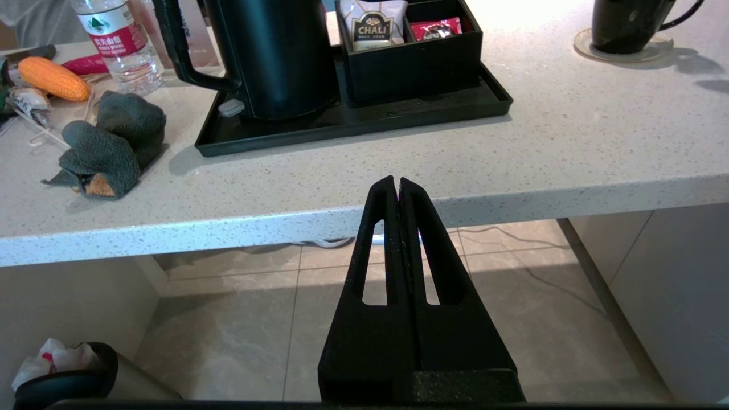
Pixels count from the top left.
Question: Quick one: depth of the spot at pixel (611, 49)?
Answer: ~514 millimeters

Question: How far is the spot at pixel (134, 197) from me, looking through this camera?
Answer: ~393 millimeters

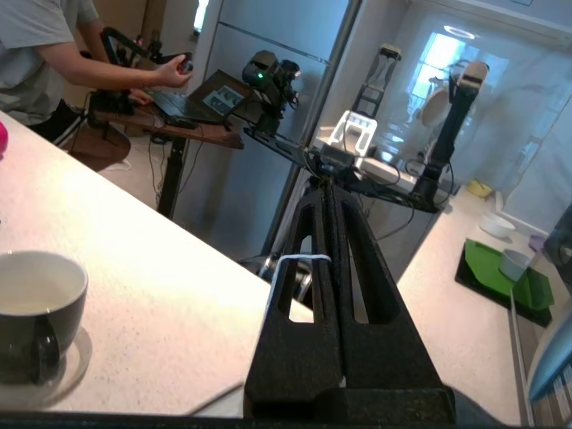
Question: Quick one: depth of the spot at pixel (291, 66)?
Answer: ~1420 millimeters

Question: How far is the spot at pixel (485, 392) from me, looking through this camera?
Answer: ~535 millimeters

